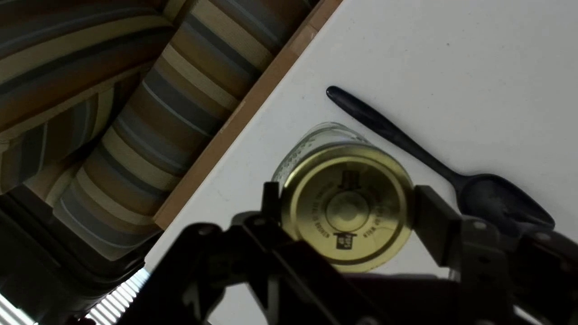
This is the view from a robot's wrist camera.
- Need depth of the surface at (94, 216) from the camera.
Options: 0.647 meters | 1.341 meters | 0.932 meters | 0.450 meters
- 0.450 meters
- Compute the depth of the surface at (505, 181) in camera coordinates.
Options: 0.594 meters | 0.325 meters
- 0.325 meters
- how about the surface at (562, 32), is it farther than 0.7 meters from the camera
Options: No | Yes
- No
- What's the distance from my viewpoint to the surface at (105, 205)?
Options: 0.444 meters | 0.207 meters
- 0.444 meters
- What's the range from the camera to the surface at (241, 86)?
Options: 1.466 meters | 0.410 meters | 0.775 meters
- 0.410 meters
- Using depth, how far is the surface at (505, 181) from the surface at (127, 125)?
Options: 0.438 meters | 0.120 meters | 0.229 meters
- 0.438 meters
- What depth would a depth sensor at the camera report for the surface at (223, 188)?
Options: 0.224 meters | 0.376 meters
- 0.376 meters
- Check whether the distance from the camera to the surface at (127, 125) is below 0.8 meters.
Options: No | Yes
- Yes
